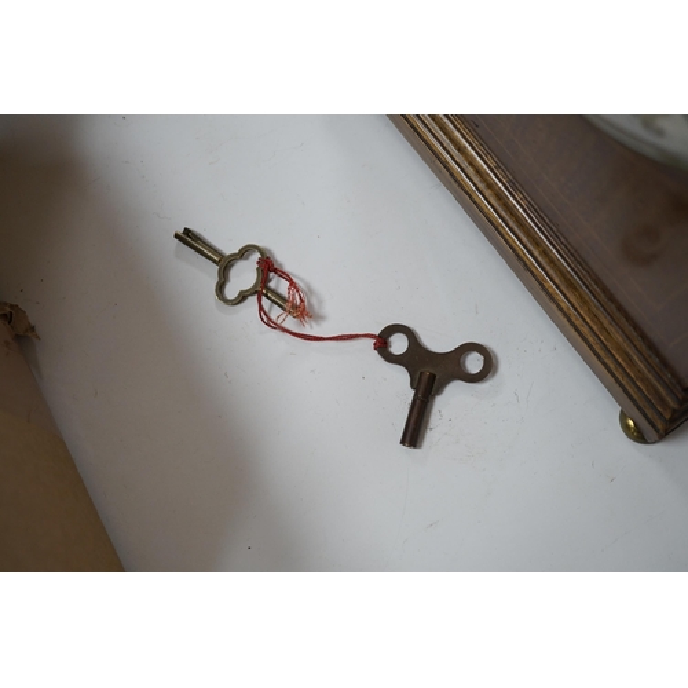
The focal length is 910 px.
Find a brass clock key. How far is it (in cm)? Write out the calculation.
Pixel: (430, 373)
Edge pixels: (402, 443), (467, 341)
Span in pixels = √((467 − 402)² + (443 − 341)²) = 121 px
Real span ≈ 4.2 cm
Depth = focal length × real span / span in pixels = 910 × 4.2 / 121 = 31.6 cm
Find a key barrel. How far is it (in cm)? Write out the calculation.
Pixel: (417, 409)
Edge pixels: (407, 446), (428, 372)
Span in pixels = √((428 − 407)² + (446 − 372)²) = 77 px
Real span ≈ 2.7 cm
Depth = focal length × real span / span in pixels = 910 × 2.7 / 77 = 31.9 cm
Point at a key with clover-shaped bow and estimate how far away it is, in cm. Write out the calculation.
Pixel: (226, 267)
Edge pixels: (176, 231), (292, 314)
Span in pixels = √((292 − 176)² + (314 − 231)²) = 143 px
Real span ≈ 5.3 cm
Depth = focal length × real span / span in pixels = 910 × 5.3 / 143 = 33.7 cm
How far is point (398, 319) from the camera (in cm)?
33.0
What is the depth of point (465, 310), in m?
0.33
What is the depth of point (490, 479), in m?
0.31
